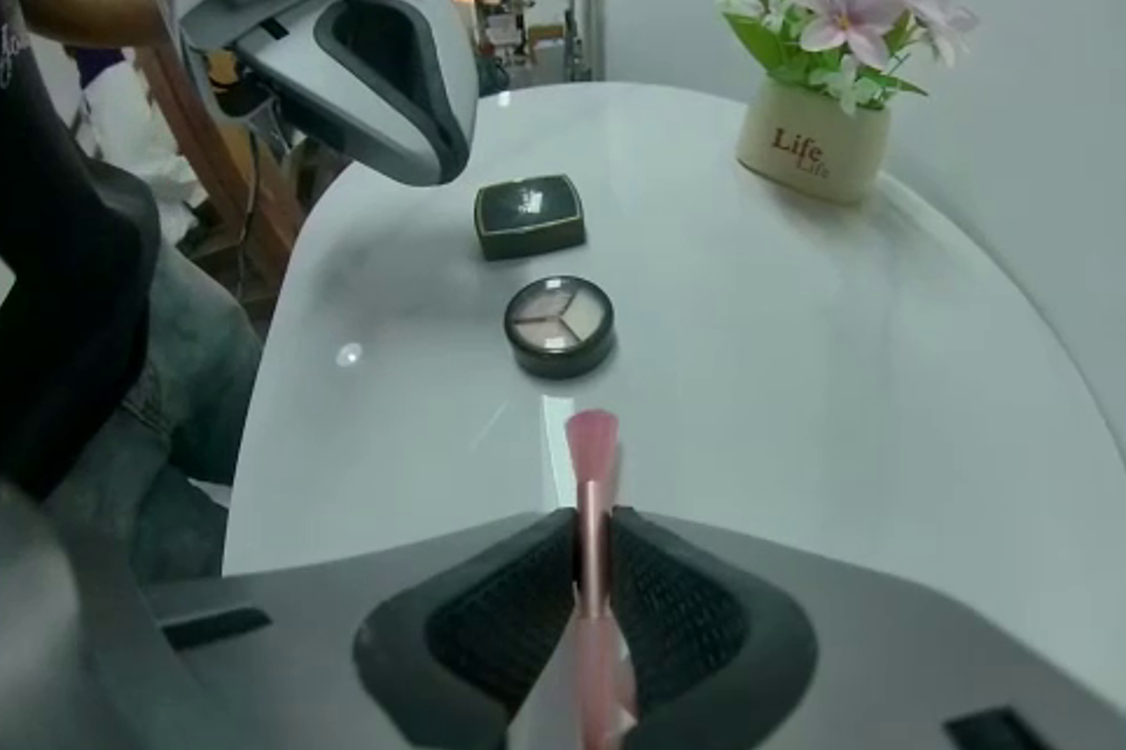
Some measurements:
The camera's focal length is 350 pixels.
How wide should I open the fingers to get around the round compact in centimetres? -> 4.6
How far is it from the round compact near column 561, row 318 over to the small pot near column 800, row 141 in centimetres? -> 23.2
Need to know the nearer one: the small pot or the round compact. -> round compact
